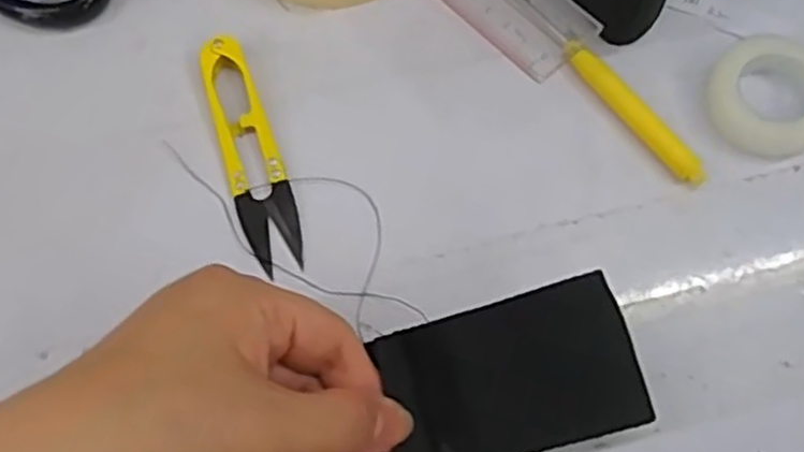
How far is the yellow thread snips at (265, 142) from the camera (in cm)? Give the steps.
Edges: (203, 45), (273, 276)
Physical span ≈ 9.7 cm
Span in pixels = sqrt((273 - 203)^2 + (276 - 45)^2) = 241 px
Focal length ≈ 770 px
Depth = focal length * physical span / span in pixels = 770 * 9.7 / 241 = 31.0 cm
